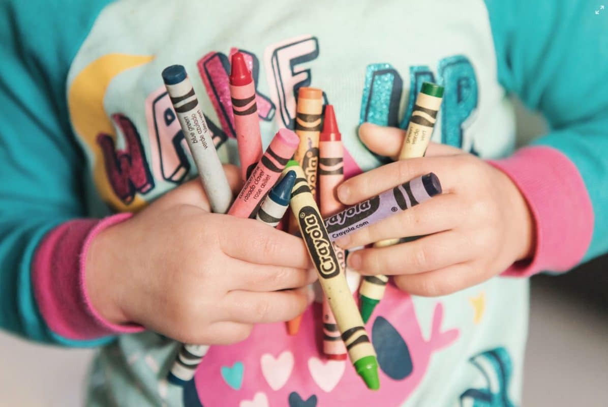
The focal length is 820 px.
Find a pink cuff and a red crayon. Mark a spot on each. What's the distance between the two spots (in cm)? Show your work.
Pink cuff: pixel (551, 208), depth ≈ 33.0 cm
Red crayon: pixel (329, 208), depth ≈ 29.9 cm
Gap in the image plane ≈ 9.0 cm
Depth gap = 33.0 − 29.9 = 3.1 cm
Straight-line distance = √(gap in the image plane² + depth gap²) = √(9.0² + 3.1²) = 9.5 cm
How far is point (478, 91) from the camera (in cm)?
33.9
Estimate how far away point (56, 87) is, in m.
0.354
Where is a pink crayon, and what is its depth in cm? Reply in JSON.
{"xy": [244, 114], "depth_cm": 27.7}
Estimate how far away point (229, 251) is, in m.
0.288
